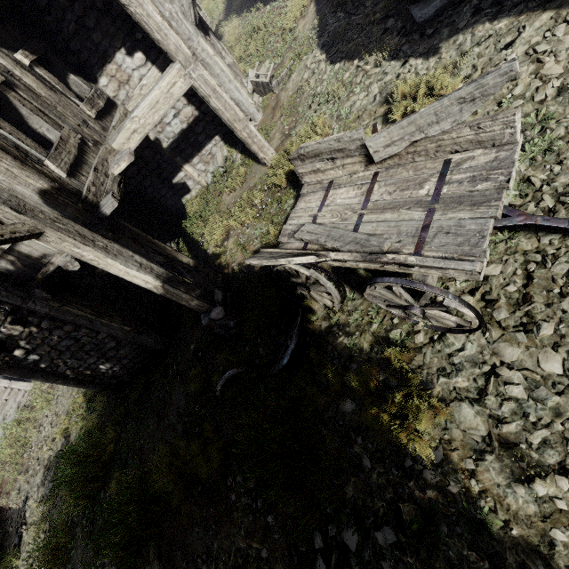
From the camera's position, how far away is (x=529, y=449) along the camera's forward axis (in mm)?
2658

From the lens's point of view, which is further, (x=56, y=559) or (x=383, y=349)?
(x=56, y=559)

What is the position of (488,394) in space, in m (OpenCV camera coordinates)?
(2.12, 1.14, 2.96)

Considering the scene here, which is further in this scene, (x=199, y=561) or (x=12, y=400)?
(x=12, y=400)

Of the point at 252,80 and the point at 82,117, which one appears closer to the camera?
the point at 82,117

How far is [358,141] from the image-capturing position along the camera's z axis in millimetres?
3707

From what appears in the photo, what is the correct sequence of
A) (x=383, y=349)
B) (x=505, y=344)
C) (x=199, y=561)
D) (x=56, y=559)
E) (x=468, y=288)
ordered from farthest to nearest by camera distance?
1. (x=56, y=559)
2. (x=199, y=561)
3. (x=383, y=349)
4. (x=468, y=288)
5. (x=505, y=344)

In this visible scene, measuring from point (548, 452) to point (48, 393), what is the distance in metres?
16.8

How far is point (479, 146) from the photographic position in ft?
9.90

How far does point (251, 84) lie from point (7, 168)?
777cm

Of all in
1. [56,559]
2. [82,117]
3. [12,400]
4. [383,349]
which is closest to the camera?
[383,349]

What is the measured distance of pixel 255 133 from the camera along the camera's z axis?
6.66 meters

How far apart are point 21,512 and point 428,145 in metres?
15.6

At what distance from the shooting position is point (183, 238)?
9.33 m

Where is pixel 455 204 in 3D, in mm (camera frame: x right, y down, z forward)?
(1804, -848, 2998)

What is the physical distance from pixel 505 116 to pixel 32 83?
7.43m

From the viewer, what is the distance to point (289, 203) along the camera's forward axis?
618cm

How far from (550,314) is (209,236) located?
6.90 metres

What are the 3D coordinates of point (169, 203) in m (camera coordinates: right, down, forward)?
(-3.98, -2.81, 9.84)

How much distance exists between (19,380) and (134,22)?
57.7 ft

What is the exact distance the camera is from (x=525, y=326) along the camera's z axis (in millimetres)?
2965

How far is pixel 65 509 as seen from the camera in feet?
22.4

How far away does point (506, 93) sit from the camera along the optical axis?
3900 millimetres
